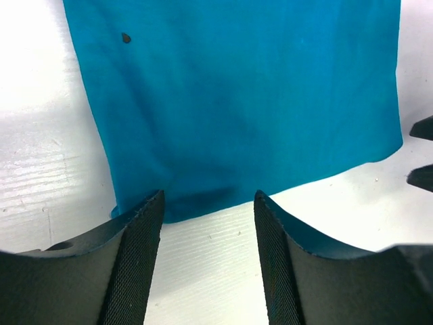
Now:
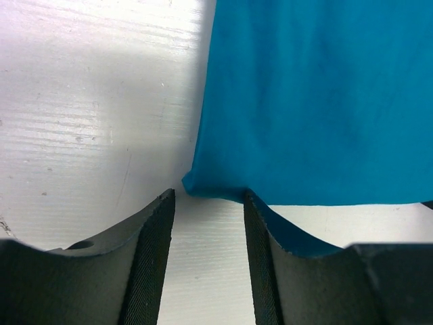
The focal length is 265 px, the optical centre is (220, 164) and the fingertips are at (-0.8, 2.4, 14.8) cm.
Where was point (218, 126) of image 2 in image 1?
[122, 166]
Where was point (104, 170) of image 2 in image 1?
[27, 236]
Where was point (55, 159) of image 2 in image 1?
out of view
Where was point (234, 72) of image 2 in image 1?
[119, 114]
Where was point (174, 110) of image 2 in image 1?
[76, 162]
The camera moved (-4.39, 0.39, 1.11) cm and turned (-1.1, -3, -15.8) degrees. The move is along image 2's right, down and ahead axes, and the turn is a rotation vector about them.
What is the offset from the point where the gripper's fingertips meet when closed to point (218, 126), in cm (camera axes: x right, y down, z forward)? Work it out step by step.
In image 1: (122, 166)
Lens distortion: small
Corrected for the turn = (122, 166) rotated by (1.1, 3, 15.8) degrees = (141, 137)
Shift in x = 141 − 218 = -77 px
Pixels from centre = 141 − 220 = -79 px
Depth = (focal length × move right − pixels from centre × move ahead) / shift = (265 × (-4.39) − (-79) × 1.11) / (-77) = (-1163.35 − (-87.69)) / (-77) = -1075.66 / (-77) = 14.0 cm
Right of the camera = (x − centre x) × depth / focal length = (218 − 220) × 14.0 / 265 = -0.1 cm
Down from the camera = (y − centre y) × depth / focal length = (126 − 164) × 14.0 / 265 = -2.0 cm
From the fingertips = (right, down, depth) − fingertips = (-0.1, -2.0, 14.0) − (-0.8, 2.4, 14.8) = (0.7, -4.4, -0.8) cm
Between the fingers? no
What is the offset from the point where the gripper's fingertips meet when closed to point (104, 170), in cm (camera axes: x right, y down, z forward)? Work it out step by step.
In image 1: (27, 236)
Lens distortion: small
Corrected for the turn = (27, 236) rotated by (1.1, 3, 15.8) degrees = (37, 177)
Shift in x = 37 − 104 = -67 px
Pixels from centre = 37 − 220 = -183 px
Depth = (focal length × move right − pixels from centre × move ahead) / shift = (265 × (-4.39) − (-183) × 1.11) / (-67) = (-1163.35 − (-203.13)) / (-67) = -960.22 / (-67) = 14.3 cm
Right of the camera = (x − centre x) × depth / focal length = (104 − 220) × 14.3 / 265 = -6.3 cm
Down from the camera = (y − centre y) × depth / focal length = (170 − 164) × 14.3 / 265 = 0.3 cm
From the fingertips = (right, down, depth) − fingertips = (-6.3, 0.3, 14.3) − (-0.8, 2.4, 14.8) = (-5.5, -2.1, -0.5) cm
Between the fingers? no
